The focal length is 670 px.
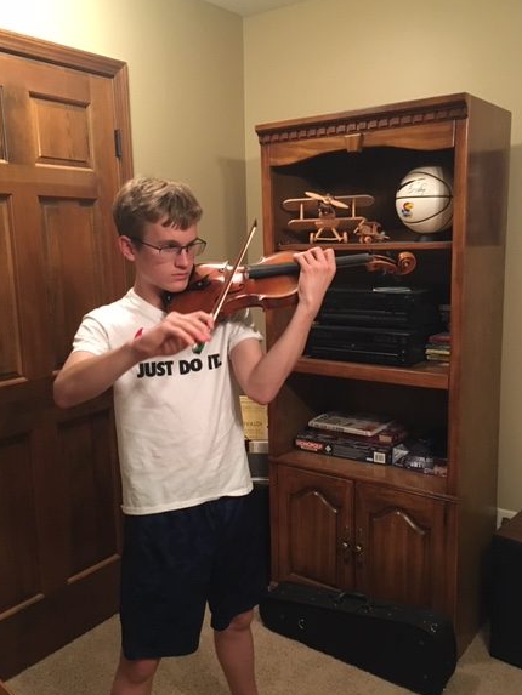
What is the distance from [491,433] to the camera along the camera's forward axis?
92.6 inches

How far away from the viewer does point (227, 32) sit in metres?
2.85

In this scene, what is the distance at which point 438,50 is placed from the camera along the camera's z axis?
7.92ft

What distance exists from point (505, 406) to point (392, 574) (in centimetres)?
73

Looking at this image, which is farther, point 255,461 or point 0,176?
point 255,461

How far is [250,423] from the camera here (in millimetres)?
2756

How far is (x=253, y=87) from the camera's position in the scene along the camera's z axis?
9.68 feet

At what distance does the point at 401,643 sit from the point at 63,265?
162 centimetres

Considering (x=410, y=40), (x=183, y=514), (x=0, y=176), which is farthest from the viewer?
(x=410, y=40)

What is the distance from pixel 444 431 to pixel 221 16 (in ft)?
6.33

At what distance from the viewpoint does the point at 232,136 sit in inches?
116

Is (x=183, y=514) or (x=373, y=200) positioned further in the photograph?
(x=373, y=200)

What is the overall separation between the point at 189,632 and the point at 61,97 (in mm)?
1669

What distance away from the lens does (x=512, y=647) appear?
2151 millimetres

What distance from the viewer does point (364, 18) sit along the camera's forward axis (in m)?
2.56

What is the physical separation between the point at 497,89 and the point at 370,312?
2.93ft

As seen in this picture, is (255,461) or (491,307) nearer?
(491,307)

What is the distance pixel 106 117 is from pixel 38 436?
1124 mm

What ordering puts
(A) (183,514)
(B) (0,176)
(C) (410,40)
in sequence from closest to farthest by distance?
1. (A) (183,514)
2. (B) (0,176)
3. (C) (410,40)

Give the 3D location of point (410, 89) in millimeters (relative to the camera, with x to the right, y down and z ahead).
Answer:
(560, -966, 2499)

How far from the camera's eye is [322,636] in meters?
2.22

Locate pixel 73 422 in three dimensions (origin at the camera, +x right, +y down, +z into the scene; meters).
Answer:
(-0.66, 0.26, 2.34)

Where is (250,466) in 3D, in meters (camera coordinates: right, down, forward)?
(-0.04, 0.48, 2.68)
